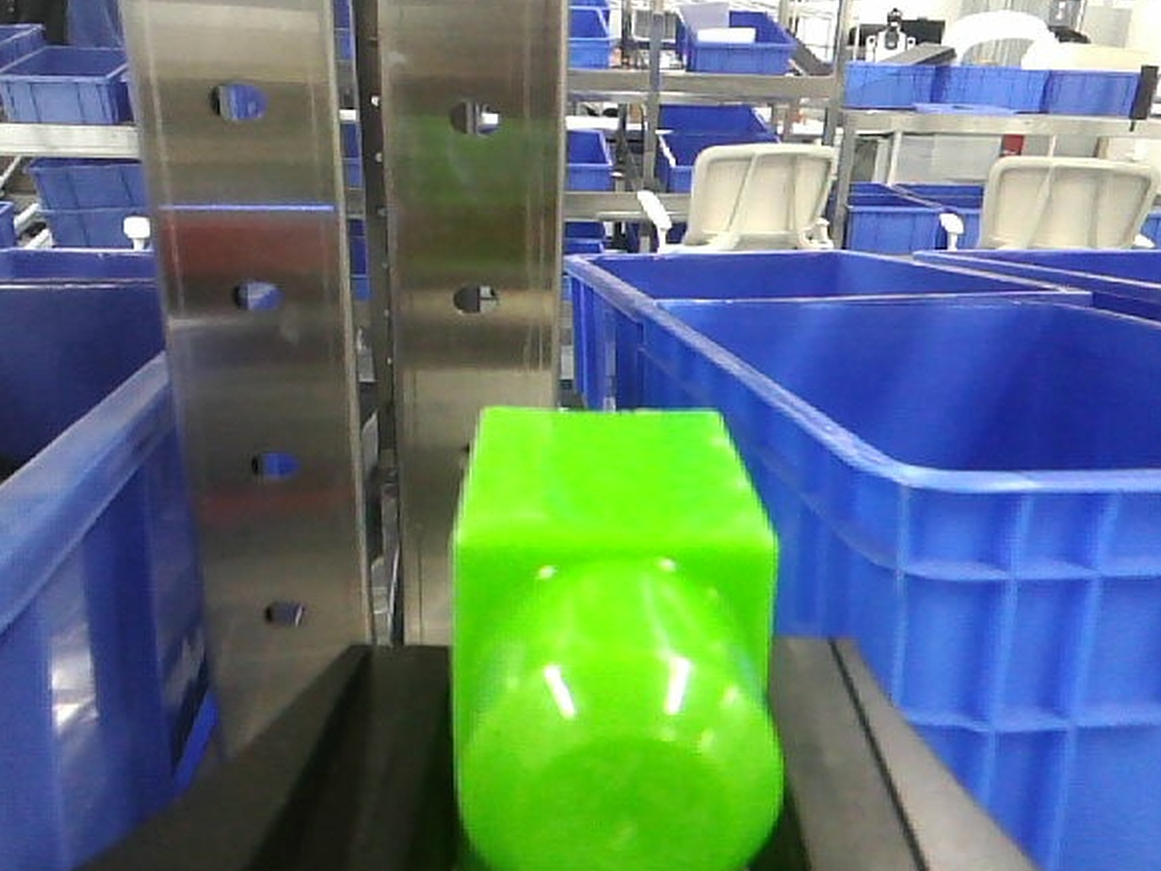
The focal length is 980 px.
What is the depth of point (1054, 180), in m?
2.274
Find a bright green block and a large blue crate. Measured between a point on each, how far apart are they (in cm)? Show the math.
Bright green block: at (620, 768), depth ≈ 8.0 cm
Large blue crate: at (88, 708), depth ≈ 29.0 cm
Difference in the image plane ≈ 15.6 cm
Depth difference = 29.0 - 8.0 = 21.0 cm
Distance = √(difference in the image plane² + depth difference²) = √(15.6² + 21.0²) = 26.2 cm
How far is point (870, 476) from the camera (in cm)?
30.6
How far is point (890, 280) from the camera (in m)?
1.001
